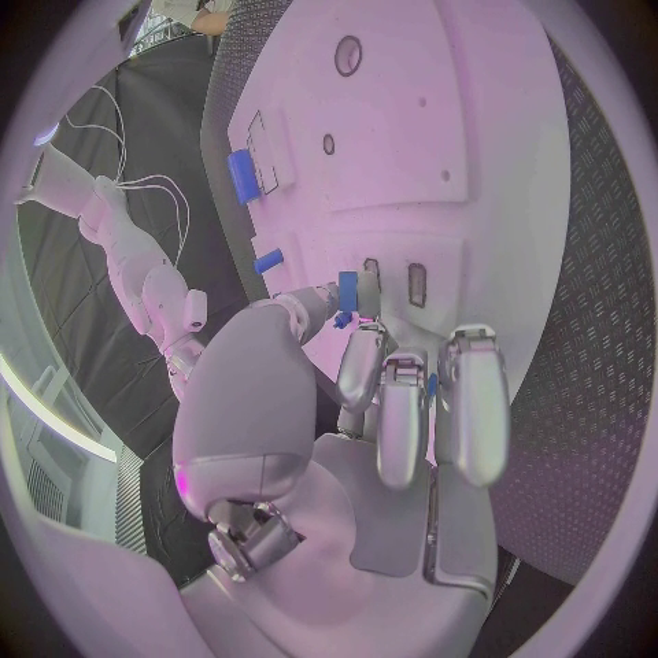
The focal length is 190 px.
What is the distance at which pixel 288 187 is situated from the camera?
17.5cm

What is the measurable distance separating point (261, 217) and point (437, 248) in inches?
10.46

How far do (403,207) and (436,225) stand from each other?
0.073ft

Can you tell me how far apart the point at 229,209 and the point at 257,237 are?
0.210 m

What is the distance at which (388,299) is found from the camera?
131 millimetres

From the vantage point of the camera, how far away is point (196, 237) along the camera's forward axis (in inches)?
29.92

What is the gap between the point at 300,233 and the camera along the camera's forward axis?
19.5 cm

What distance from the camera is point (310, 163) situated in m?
0.132

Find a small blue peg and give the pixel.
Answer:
(347,291)

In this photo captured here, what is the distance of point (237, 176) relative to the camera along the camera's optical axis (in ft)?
0.644

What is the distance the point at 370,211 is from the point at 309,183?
0.070 m

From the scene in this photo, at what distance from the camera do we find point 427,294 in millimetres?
104

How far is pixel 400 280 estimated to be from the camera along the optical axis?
11.6 centimetres

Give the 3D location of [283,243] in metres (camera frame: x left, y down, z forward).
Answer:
(0.061, -0.089, 0.217)

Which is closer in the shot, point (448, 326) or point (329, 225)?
point (448, 326)

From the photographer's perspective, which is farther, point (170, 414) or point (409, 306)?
point (170, 414)

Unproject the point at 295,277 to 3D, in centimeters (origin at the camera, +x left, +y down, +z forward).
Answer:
(4.7, -5.6, 23.3)
